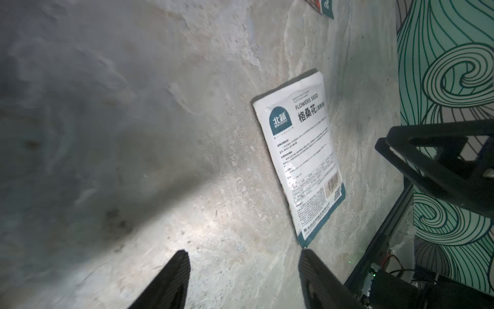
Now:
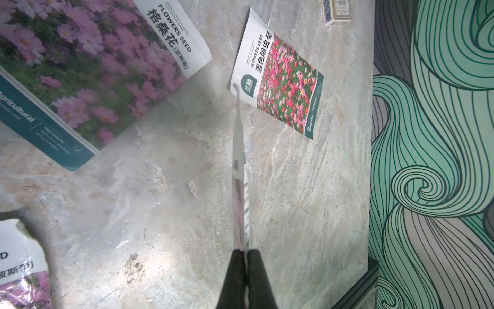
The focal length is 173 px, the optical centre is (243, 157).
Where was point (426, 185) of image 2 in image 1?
[471, 68]
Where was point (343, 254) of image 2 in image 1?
[380, 174]
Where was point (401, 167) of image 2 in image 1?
[436, 57]
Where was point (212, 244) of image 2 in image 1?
[230, 180]
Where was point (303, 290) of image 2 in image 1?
[347, 220]
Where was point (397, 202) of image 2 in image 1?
[432, 103]
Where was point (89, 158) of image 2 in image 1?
out of view
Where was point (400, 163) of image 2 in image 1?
[435, 52]
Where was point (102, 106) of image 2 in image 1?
out of view
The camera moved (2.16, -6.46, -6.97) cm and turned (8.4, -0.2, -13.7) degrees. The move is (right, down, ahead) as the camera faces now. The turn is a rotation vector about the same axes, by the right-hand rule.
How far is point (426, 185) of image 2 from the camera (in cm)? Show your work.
Match in image 1: (471, 68)
Lens distortion: small, but non-square pixels can throw off triangulation
Estimated depth ~ 41.0 cm
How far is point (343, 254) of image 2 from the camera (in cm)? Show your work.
Match in image 1: (380, 174)
Lens distortion: small, but non-square pixels can throw off triangulation
Estimated depth ~ 40.3 cm
